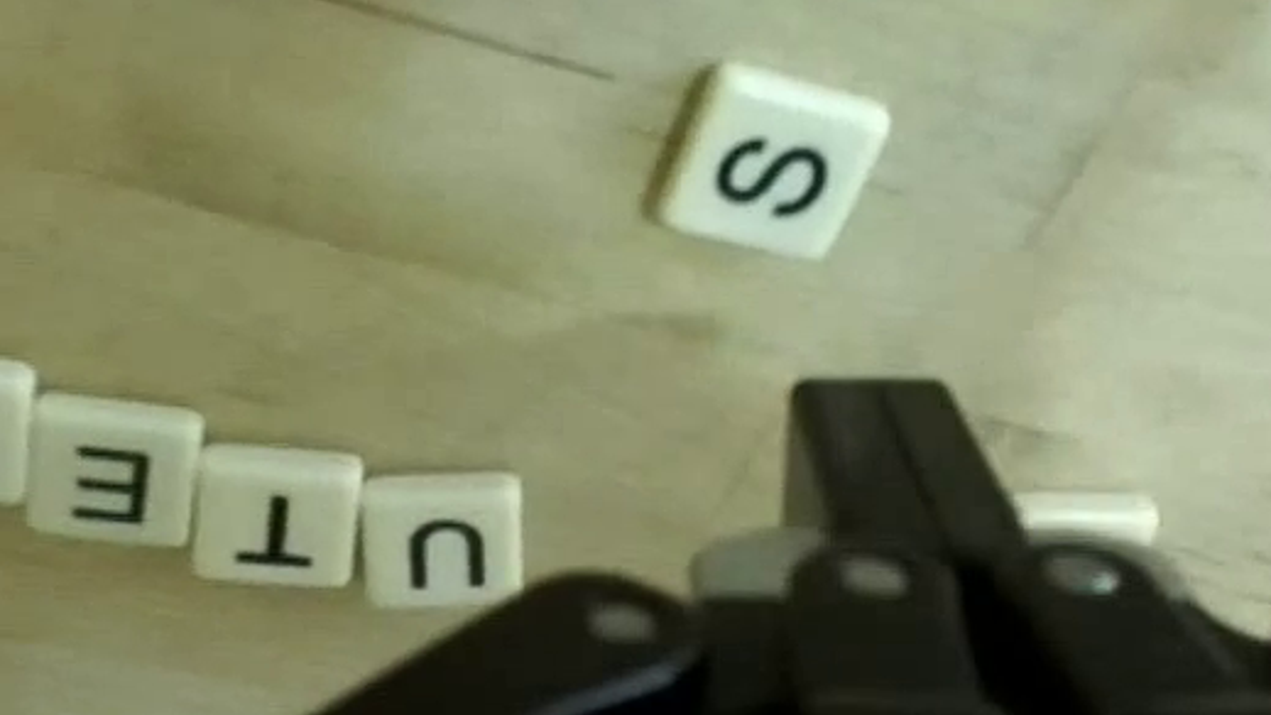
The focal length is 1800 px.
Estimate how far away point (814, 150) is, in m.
0.187
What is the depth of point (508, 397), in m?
0.206
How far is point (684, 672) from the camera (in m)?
0.119
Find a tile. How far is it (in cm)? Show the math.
Position in the image: (779, 148)
Edges: (685, 139), (861, 190)
Apparent size = sqrt((861 - 685)^2 + (190 - 139)^2) = 183 px
Physical size ≈ 2.0 cm
Depth = focal length * physical size / apparent size = 1800 * 2.0 / 183 = 19.7 cm
